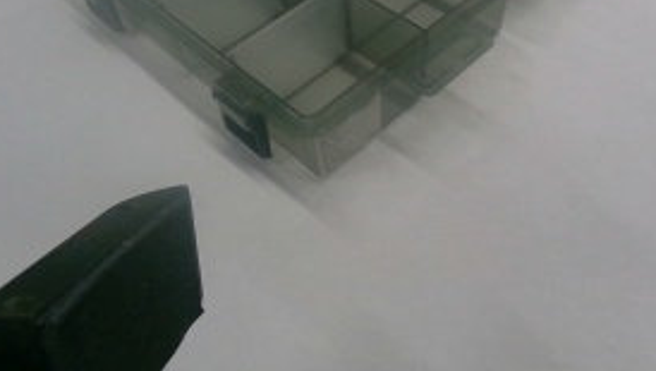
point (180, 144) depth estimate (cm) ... 24
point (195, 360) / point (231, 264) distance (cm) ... 4
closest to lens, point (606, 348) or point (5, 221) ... point (606, 348)
